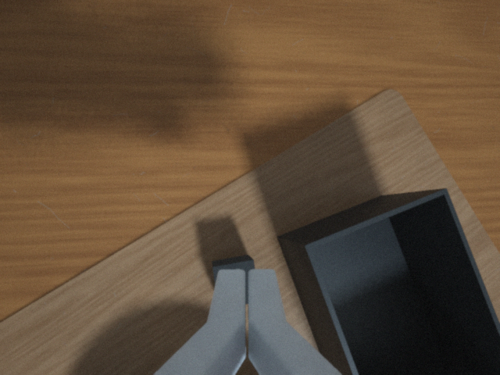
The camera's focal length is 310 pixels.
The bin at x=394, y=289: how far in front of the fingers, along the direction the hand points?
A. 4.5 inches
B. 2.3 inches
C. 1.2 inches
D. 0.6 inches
B. 2.3 inches
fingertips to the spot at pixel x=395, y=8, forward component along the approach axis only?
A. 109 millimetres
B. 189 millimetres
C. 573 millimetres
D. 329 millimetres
B. 189 millimetres
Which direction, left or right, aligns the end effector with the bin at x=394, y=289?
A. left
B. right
B. right
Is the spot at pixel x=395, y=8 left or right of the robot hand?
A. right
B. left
A. right
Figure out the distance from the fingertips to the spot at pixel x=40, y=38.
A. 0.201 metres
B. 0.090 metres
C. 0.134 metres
A. 0.201 metres
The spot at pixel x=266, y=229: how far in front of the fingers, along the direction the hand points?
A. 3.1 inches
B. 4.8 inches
A. 3.1 inches
